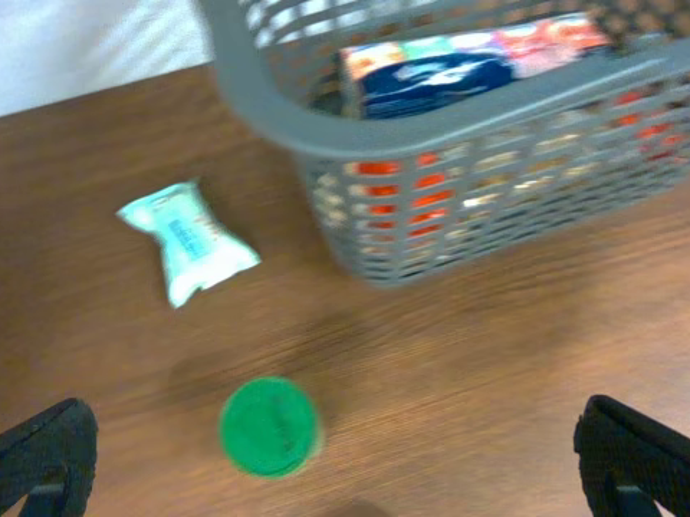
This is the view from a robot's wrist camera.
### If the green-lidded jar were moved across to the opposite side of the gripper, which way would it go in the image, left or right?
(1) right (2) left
(1) right

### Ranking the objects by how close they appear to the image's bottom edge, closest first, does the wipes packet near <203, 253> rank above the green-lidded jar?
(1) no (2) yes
(1) no

